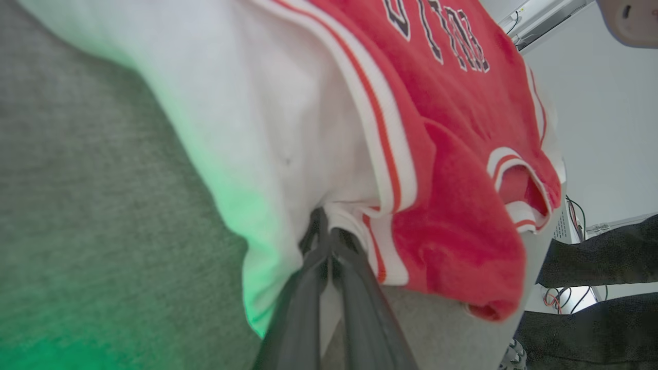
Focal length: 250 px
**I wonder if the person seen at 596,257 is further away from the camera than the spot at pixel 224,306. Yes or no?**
yes

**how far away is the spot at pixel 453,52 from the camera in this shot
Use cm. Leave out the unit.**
18.1

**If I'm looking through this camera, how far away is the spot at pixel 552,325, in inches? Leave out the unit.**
17.2

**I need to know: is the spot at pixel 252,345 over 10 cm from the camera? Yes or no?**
no

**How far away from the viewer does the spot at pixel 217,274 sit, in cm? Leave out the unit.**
6.5

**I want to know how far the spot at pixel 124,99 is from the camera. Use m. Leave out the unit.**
0.062

